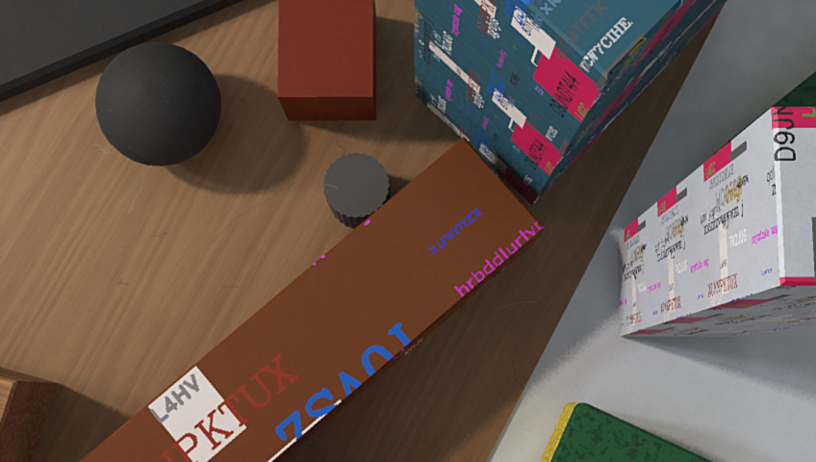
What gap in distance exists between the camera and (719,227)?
0.904 ft

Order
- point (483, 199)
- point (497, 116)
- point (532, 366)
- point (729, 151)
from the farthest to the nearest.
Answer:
1. point (532, 366)
2. point (483, 199)
3. point (497, 116)
4. point (729, 151)

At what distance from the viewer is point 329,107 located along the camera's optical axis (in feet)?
1.32

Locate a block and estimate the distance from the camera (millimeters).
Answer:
(327, 60), 390 millimeters

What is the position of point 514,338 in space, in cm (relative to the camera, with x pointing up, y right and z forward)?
(-3.8, 3.8, 40.9)

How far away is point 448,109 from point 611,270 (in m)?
0.08

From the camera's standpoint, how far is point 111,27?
416mm

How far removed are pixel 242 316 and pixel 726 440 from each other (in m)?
0.18

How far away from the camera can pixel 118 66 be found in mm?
385

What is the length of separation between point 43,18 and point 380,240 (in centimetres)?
15.2

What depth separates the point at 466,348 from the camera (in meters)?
0.41

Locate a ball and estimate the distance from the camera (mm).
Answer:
[158,104], 379 mm

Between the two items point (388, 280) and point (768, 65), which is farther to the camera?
point (768, 65)

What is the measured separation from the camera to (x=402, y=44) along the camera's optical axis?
0.42m

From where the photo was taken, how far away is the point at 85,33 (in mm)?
415

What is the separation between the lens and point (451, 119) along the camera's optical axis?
406 mm

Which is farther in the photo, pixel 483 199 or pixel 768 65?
pixel 768 65

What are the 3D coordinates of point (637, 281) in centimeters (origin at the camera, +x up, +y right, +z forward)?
(-1.7, 7.5, 37.7)

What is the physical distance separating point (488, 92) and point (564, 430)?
115 millimetres
